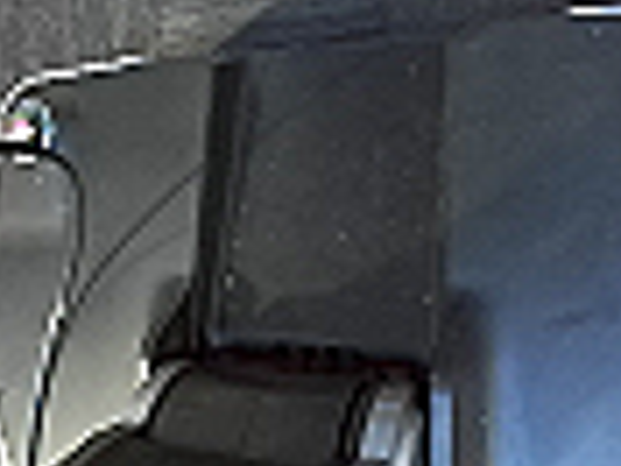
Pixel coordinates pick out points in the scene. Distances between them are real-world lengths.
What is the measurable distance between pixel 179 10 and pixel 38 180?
1.198 ft

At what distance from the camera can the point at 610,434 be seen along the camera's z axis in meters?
0.362

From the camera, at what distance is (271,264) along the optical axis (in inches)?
19.09

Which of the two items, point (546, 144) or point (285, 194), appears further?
point (285, 194)

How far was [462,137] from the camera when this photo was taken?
1.367ft

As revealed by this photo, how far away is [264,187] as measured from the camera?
504mm

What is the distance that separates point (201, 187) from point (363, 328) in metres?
0.168

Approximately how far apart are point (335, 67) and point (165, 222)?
188mm

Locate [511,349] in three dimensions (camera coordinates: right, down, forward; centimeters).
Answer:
(12.6, 7.3, 38.7)

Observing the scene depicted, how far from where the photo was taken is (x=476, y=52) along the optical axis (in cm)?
42.1

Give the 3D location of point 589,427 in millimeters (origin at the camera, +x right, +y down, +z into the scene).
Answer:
(166, 116, 366)

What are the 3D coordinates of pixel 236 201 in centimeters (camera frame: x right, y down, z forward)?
(-6.1, -2.6, 50.8)

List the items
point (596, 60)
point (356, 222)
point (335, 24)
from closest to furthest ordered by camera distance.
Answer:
point (596, 60)
point (356, 222)
point (335, 24)

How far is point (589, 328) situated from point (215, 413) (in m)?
0.232

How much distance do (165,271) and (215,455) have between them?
0.179 metres

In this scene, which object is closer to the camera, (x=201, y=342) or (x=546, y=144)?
(x=546, y=144)

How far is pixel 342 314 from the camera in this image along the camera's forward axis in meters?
0.457

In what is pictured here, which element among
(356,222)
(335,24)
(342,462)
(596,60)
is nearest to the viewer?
(342,462)

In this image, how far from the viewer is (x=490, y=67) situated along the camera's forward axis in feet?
1.366

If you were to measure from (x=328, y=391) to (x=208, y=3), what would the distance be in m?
0.595

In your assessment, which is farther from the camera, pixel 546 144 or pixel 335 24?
pixel 335 24

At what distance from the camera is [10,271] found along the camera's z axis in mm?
546

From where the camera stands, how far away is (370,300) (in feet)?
1.482
